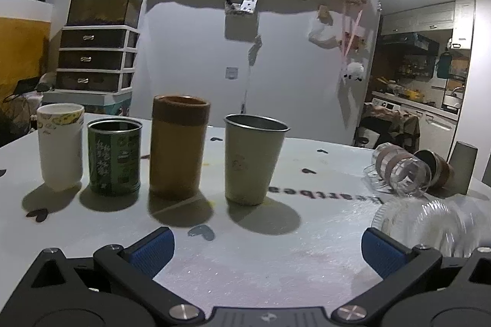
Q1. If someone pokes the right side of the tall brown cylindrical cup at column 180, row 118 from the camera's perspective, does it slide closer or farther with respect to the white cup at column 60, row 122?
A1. Closer.

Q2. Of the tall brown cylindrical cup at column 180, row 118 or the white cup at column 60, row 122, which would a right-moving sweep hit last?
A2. The tall brown cylindrical cup.

